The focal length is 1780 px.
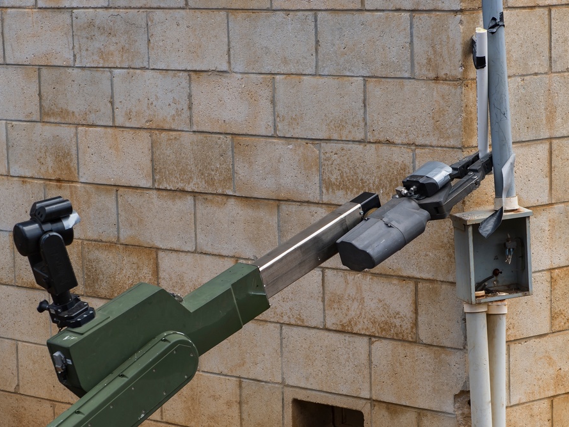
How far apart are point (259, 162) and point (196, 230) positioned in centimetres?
84

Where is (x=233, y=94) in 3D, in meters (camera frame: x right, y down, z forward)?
(-0.32, -0.75, 11.20)

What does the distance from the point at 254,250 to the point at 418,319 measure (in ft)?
4.60

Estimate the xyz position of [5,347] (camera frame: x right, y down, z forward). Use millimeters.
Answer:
(-2145, 1028, 13698)

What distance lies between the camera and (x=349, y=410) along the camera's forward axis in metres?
12.1

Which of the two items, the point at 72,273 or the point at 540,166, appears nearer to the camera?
the point at 72,273

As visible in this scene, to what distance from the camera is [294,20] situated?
10.6 m

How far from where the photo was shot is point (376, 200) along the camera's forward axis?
25.3 feet

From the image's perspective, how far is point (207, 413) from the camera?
39.8ft

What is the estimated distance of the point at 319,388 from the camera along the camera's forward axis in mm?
11343

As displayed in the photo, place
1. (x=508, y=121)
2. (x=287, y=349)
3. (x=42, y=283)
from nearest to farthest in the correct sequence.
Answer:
(x=42, y=283) < (x=508, y=121) < (x=287, y=349)

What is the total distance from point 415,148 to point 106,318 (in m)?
4.30

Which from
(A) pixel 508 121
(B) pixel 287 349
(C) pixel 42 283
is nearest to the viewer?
(C) pixel 42 283

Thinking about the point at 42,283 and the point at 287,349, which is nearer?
the point at 42,283

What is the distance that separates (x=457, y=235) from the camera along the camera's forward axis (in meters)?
9.58

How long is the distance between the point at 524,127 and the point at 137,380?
4.63 meters

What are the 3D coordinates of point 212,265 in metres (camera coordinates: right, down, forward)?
(-0.47, 0.35, 11.74)

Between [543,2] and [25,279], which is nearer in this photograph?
[543,2]

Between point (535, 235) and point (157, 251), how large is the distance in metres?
2.84

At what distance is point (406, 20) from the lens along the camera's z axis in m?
9.96

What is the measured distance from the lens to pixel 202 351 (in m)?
6.76

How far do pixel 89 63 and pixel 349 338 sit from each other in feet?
9.02

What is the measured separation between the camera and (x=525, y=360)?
10.7m
